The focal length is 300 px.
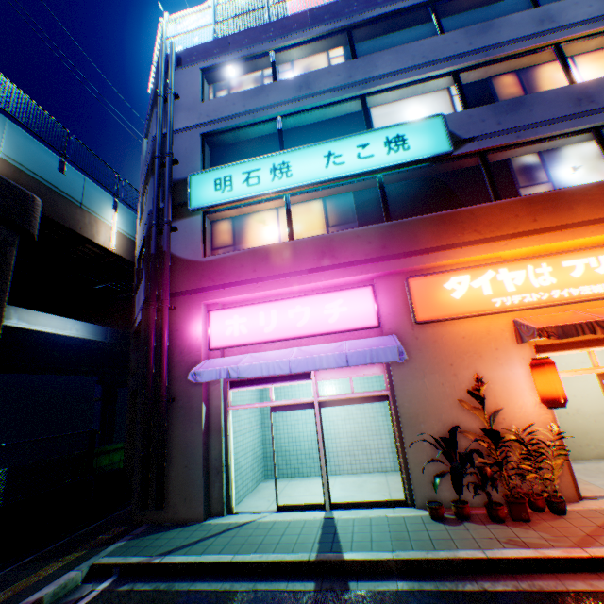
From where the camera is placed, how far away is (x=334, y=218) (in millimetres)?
9141

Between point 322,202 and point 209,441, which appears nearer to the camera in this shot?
point 209,441

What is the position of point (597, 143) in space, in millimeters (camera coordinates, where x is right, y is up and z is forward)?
(7497, 4006, 7652)

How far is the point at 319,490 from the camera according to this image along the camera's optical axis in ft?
27.6

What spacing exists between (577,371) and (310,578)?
22.6 ft

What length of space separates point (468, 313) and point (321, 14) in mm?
11490

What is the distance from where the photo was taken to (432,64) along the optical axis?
9133mm

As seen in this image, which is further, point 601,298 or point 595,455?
point 595,455

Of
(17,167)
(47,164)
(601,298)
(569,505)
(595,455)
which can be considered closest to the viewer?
(569,505)

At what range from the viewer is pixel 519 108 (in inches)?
323

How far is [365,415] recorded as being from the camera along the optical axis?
10.0 metres

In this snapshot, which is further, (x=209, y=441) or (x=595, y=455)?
(x=595, y=455)

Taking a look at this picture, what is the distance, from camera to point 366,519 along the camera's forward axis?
6.24 metres

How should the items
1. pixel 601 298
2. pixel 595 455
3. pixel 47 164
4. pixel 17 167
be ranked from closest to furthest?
pixel 601 298
pixel 595 455
pixel 17 167
pixel 47 164

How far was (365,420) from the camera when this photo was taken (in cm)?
1002

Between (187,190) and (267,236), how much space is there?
121 inches

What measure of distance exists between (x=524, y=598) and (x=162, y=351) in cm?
814

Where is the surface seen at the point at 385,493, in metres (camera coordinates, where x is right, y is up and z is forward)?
(2.11, -4.84, 7.64)

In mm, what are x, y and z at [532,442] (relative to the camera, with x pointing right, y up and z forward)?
(4375, -2657, 5727)

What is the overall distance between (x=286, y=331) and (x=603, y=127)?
9.67m

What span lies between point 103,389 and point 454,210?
5516cm

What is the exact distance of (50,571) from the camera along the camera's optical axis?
5492mm

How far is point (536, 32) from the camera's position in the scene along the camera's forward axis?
8711 millimetres
